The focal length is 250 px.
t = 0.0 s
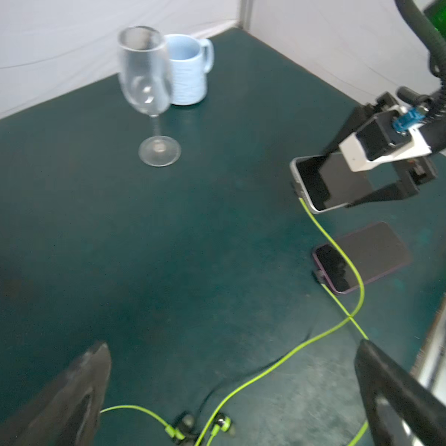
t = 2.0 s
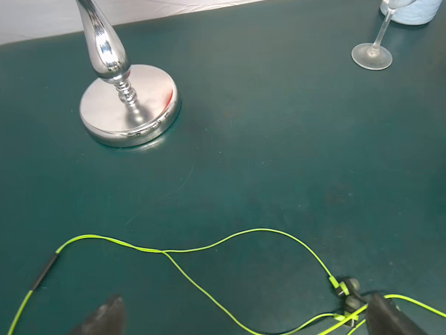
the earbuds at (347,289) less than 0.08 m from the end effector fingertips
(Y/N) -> N
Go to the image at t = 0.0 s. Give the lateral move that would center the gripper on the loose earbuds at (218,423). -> Left 0.013 m
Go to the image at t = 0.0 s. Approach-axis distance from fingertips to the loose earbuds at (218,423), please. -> 0.081 m
